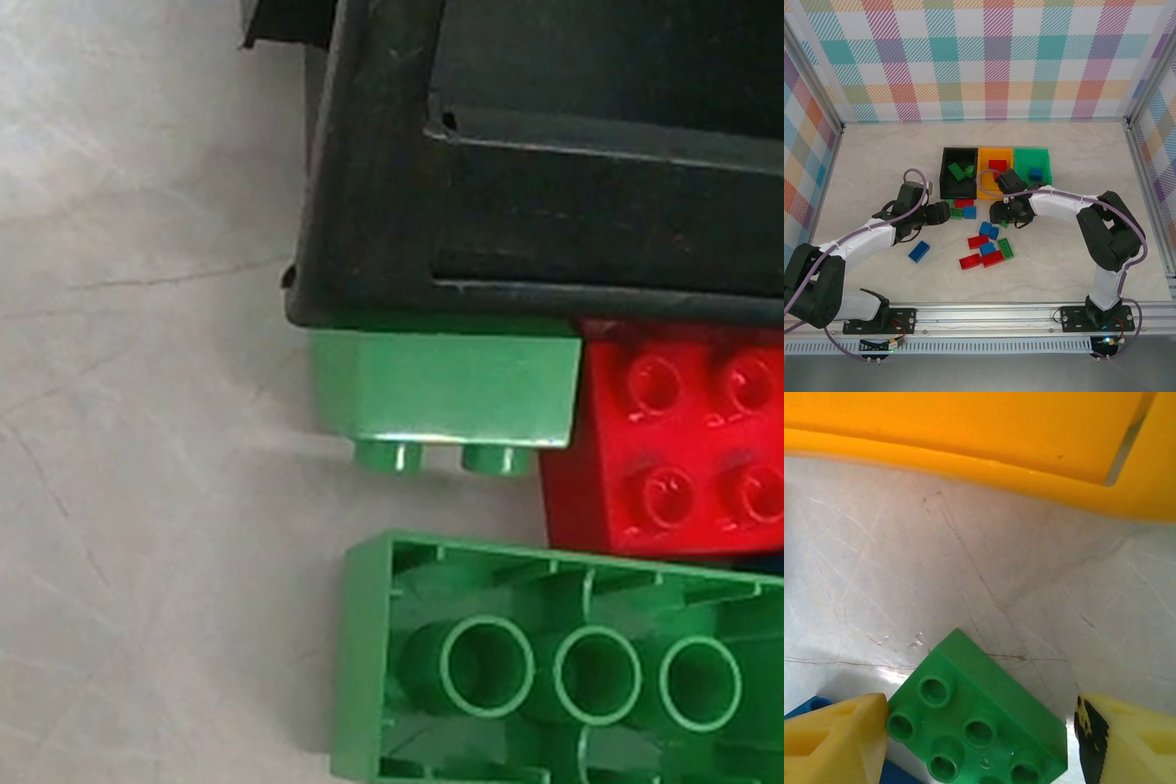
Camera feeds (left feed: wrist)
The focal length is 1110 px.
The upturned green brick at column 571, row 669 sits 15 cm from the camera.
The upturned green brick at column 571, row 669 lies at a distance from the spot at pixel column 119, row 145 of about 10 cm.
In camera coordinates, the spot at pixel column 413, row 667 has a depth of 14 cm.
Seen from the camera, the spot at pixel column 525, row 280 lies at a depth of 14 cm.
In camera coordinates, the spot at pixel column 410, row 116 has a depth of 12 cm.
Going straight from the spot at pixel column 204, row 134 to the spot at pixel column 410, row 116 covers 6 cm.
